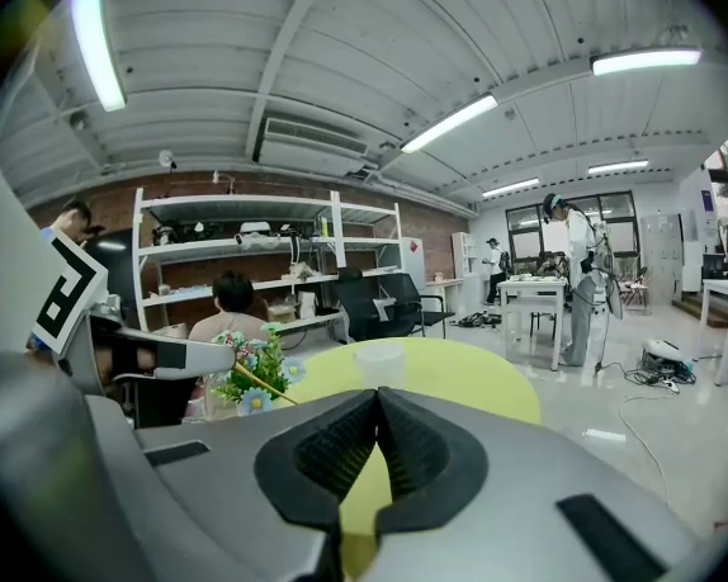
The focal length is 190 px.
- What's the camera's distance to pixel <500, 189>? Round it.
- 366 cm
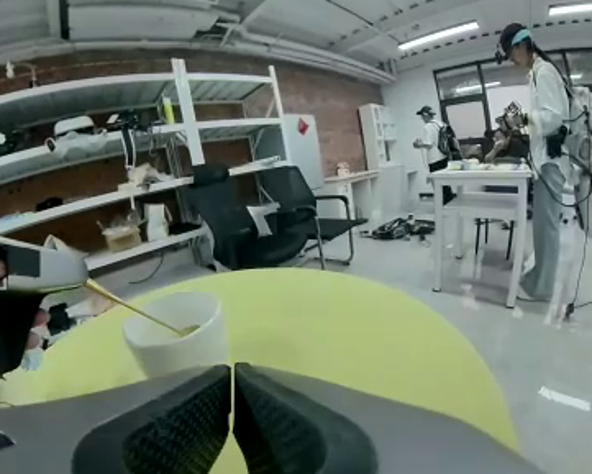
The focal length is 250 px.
- What's the camera's distance to pixel <207, 209>? Round it.
- 191 cm
